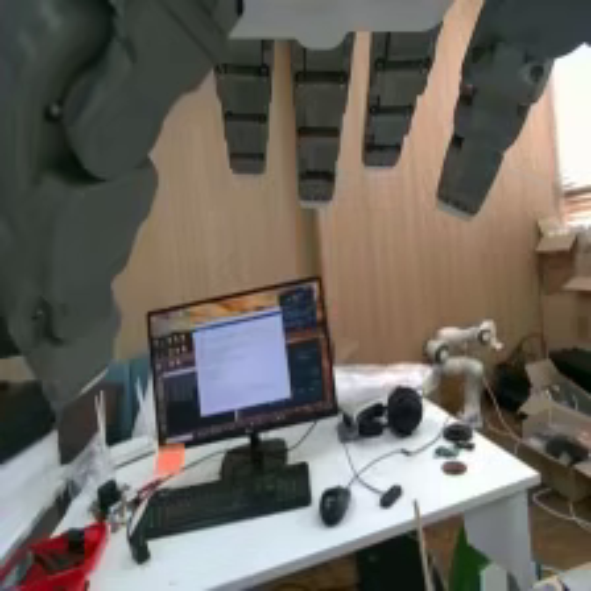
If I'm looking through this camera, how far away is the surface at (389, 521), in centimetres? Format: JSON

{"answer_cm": 76.0}

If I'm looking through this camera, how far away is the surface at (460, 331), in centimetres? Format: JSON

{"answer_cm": 260.7}

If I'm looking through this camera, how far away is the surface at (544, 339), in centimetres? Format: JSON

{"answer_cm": 295.2}

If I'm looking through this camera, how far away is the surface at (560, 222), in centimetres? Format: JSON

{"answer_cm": 294.0}

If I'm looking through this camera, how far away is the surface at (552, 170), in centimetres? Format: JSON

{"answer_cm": 293.7}

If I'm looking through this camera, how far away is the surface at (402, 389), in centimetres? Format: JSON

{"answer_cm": 110.1}

